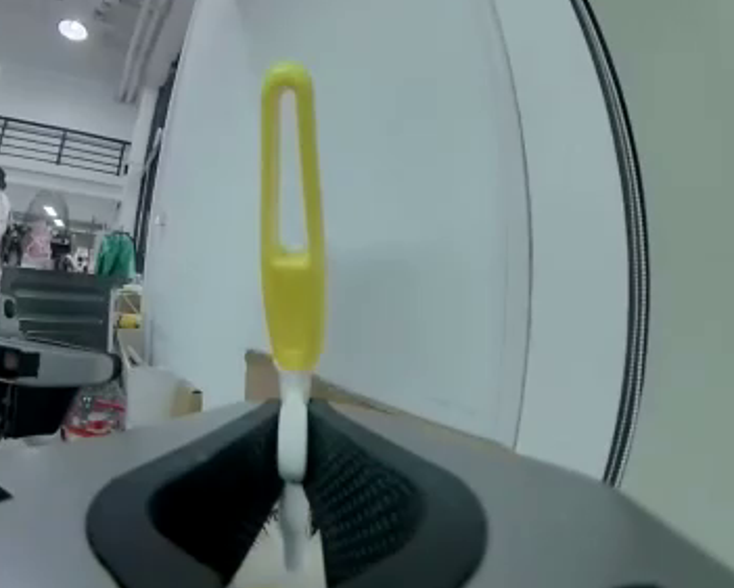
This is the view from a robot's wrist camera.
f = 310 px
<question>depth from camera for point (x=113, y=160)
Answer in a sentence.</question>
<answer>I'd say 151.2 inches.</answer>
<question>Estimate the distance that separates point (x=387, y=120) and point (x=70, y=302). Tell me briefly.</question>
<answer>Roughly 52.8 inches.</answer>
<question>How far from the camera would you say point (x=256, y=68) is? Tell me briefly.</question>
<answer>Looks like 31.5 inches.</answer>
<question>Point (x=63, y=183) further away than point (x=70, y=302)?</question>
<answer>Yes</answer>
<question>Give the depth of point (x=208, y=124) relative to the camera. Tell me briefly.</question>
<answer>Estimated at 42.5 inches.</answer>
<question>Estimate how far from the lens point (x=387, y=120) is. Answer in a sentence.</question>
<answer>That's 18.4 inches.</answer>
